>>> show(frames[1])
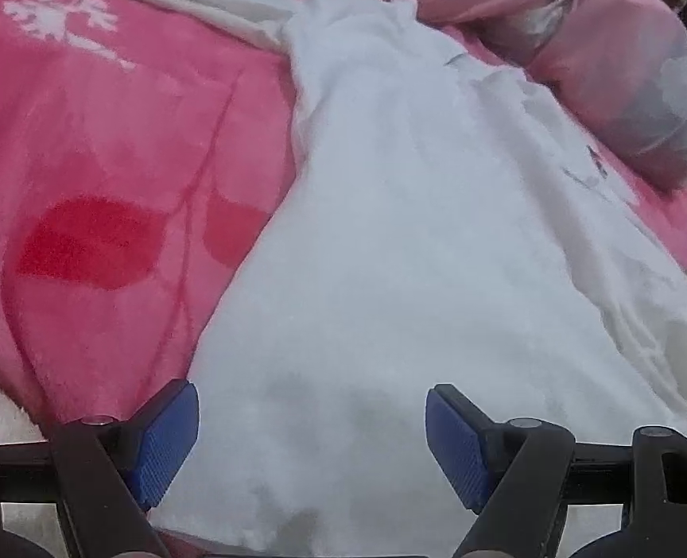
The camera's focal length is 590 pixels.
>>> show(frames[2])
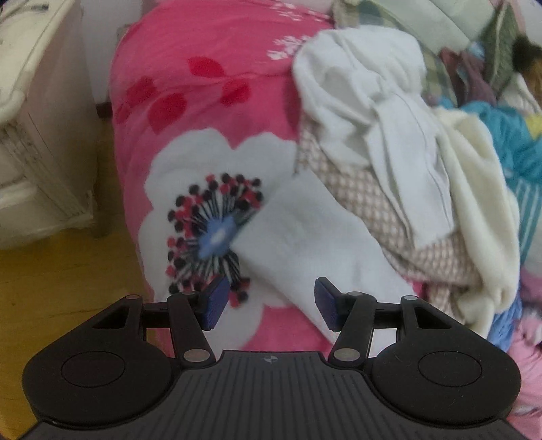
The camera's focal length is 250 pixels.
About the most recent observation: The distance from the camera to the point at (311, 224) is 24.2 centimetres.
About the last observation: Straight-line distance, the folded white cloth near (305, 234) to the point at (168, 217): 13.3 centimetres.
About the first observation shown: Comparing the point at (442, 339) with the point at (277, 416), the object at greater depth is the point at (442, 339).
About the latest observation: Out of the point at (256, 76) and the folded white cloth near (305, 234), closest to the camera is the folded white cloth near (305, 234).
